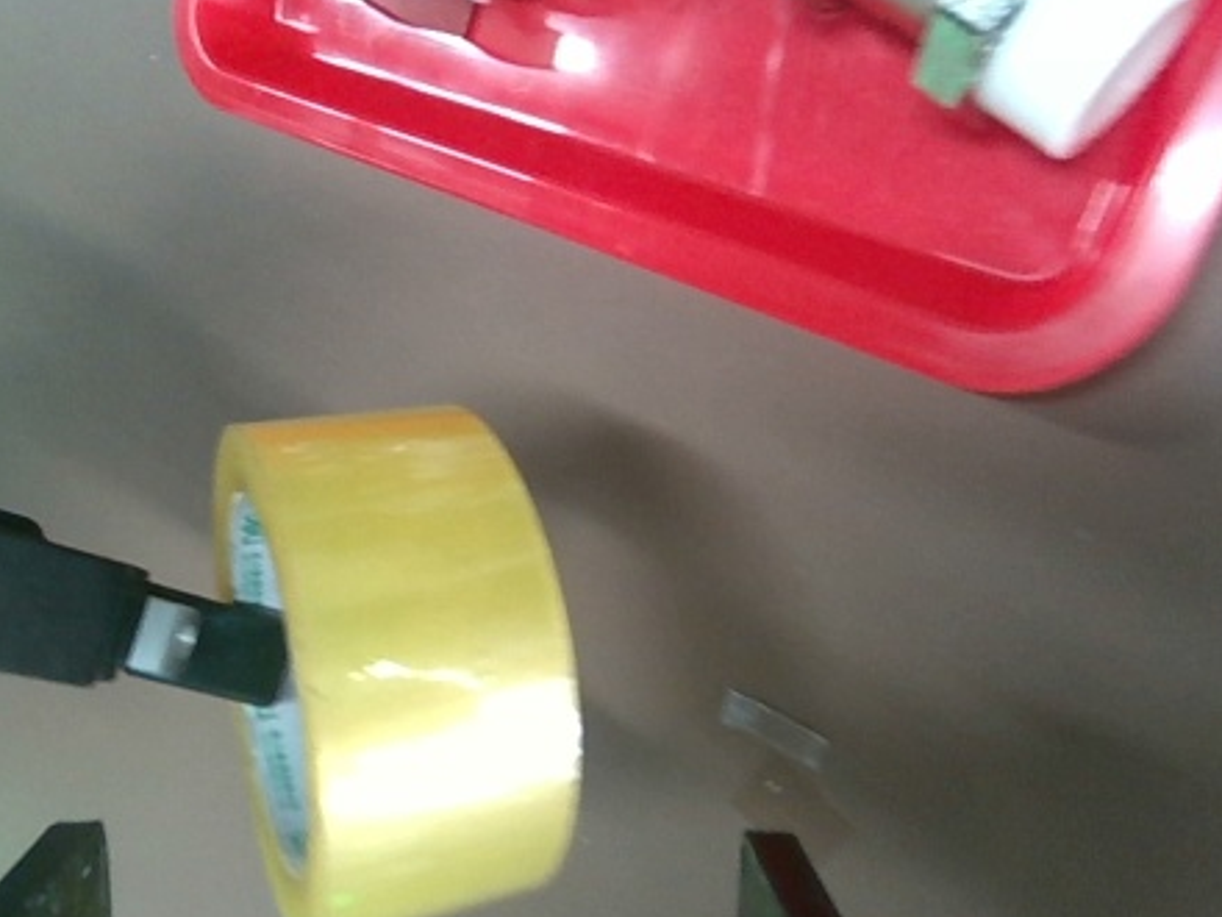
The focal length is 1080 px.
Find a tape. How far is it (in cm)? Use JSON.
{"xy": [417, 751], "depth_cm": 20.0}
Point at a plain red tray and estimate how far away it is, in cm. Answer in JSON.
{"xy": [731, 137], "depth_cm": 29.2}
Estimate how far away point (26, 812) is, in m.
0.56
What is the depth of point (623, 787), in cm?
33.8
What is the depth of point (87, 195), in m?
0.47
